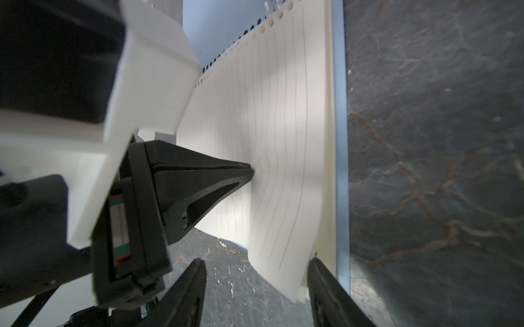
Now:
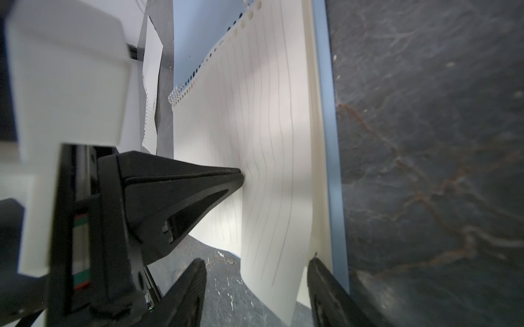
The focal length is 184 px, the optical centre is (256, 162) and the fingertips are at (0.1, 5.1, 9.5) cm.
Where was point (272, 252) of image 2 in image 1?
[279, 241]
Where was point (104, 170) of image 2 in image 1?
[135, 156]
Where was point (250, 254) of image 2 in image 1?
[258, 242]
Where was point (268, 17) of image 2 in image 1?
[289, 28]
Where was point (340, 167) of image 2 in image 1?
[348, 167]
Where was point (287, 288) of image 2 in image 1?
[293, 271]
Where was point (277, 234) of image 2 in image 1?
[286, 225]
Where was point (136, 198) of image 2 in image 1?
[165, 184]
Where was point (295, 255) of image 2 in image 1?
[302, 244]
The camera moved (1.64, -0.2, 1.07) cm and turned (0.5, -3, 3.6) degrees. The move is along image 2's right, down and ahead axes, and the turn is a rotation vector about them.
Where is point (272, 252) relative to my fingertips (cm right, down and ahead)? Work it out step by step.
Same point in image 1: (279, 241)
Lens distortion: small
Without the rotation = (279, 241) rotated by (-0.5, 3, -3.6) degrees = (294, 242)
Shift in x = 294 − 272 = 22 px
Pixels from centre = 294 − 256 = 38 px
Depth = (focal length × move right − pixels from centre × move ahead) / shift = (184 × 1.64 − 38 × 1.07) / 22 = (301.76 − 40.66) / 22 = 261.1 / 22 = 11.9 cm
Right of the camera ≈ 1.0 cm
Down from the camera ≈ 5.4 cm
Offset = (right, down, depth) − fingertips = (1.0, 5.4, 11.9) − (0.1, 5.1, 9.5) = (0.9, 0.3, 2.4) cm
Would the fingertips close on that exact spot? no
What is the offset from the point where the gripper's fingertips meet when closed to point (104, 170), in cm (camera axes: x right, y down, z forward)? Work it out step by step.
Same point in image 1: (135, 156)
Lens distortion: small
Without the rotation = (135, 156) rotated by (-0.5, 3, -3.6) degrees = (148, 165)
Shift in x = 148 − 104 = 44 px
Pixels from centre = 148 − 256 = -108 px
Depth = (focal length × move right − pixels from centre × move ahead) / shift = (184 × 1.64 − (-108) × 1.07) / 44 = (301.76 − (-115.56)) / 44 = 417.32 / 44 = 9.5 cm
Right of the camera = (x − centre x) × depth / focal length = (104 − 256) × 9.5 / 184 = -7.8 cm
Down from the camera = (y − centre y) × depth / focal length = (170 − 162) × 9.5 / 184 = 0.4 cm
Offset = (right, down, depth) − fingertips = (-7.8, 0.4, 9.5) − (0.1, 5.1, 9.5) = (-7.9, -4.7, 0.0) cm
Would the fingertips close on that exact spot? no
